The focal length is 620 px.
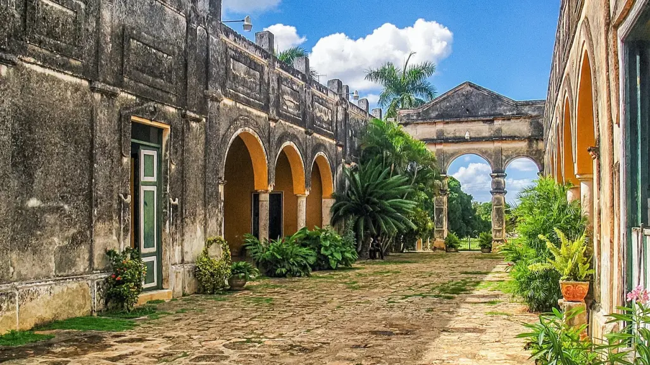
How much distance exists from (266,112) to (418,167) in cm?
837

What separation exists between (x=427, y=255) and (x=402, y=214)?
13.7 ft

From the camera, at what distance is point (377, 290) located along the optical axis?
11.1m

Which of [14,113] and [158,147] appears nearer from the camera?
[14,113]

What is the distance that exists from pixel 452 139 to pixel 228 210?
1140cm

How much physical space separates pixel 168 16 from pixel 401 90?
70.7ft

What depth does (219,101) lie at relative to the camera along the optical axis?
11430mm

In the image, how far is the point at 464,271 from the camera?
1536cm

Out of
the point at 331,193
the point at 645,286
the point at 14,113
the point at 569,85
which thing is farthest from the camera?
the point at 331,193

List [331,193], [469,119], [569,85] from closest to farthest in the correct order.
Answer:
[569,85]
[331,193]
[469,119]

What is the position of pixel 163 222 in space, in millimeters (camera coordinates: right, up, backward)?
(-2550, -630, -9867)

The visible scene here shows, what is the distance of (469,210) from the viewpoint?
37.8 meters

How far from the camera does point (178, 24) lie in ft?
33.7

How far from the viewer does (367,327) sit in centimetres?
734

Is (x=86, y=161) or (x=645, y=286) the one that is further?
(x=86, y=161)

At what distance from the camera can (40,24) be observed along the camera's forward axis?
744 cm

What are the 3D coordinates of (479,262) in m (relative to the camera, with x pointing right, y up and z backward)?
(4.52, -2.35, -18.28)

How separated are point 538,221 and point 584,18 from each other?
2770mm

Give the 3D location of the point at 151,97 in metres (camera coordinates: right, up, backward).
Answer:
(-2.63, 1.30, -9.47)

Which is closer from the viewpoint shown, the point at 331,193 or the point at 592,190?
the point at 592,190

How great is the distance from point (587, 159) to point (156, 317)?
587 centimetres

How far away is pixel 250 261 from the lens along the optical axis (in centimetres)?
1501

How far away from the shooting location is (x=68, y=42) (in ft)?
25.7
